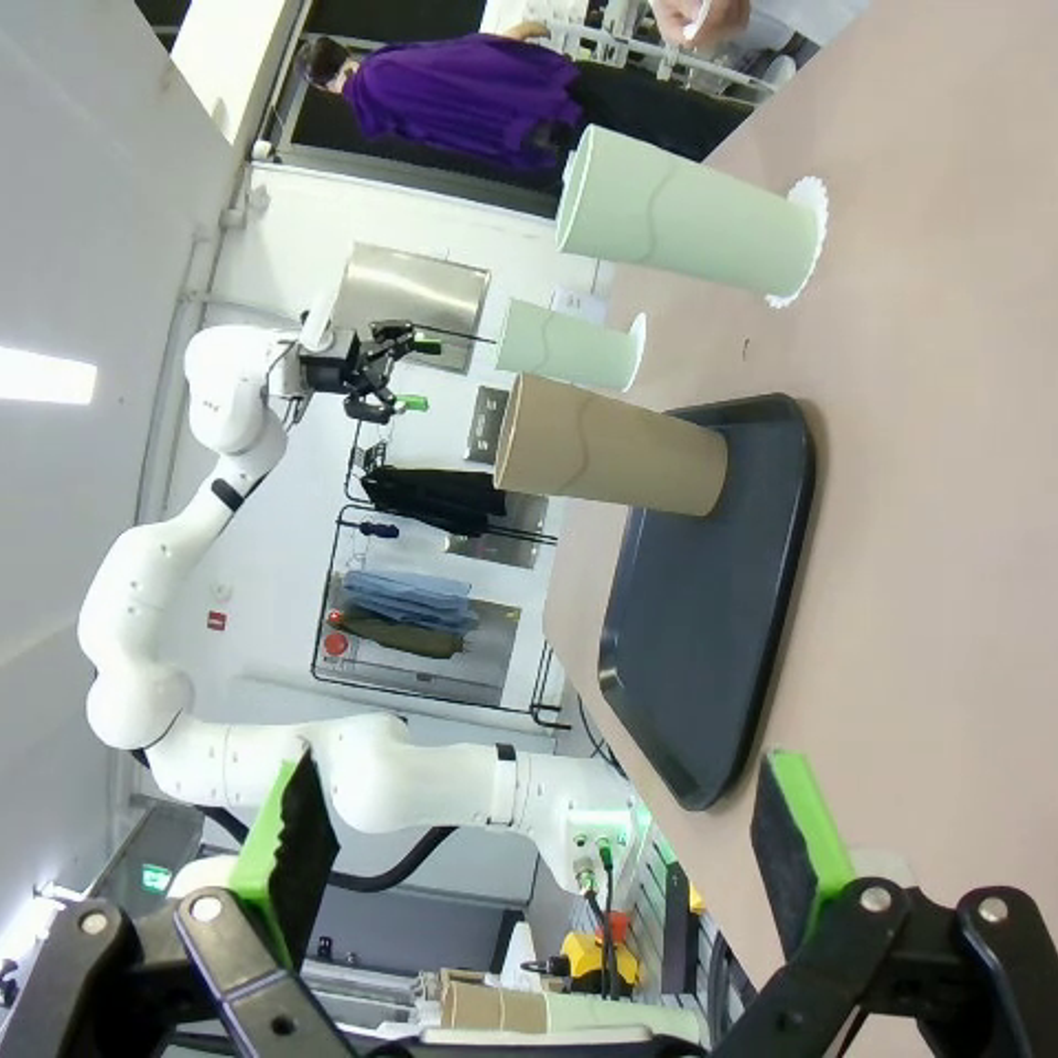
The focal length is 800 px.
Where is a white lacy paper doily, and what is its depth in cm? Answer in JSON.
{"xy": [807, 192], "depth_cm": 48.3}
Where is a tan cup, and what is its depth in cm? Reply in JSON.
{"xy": [571, 441], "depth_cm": 53.1}
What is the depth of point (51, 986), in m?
0.072
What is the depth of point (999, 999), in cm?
7.2
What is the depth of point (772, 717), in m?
0.426
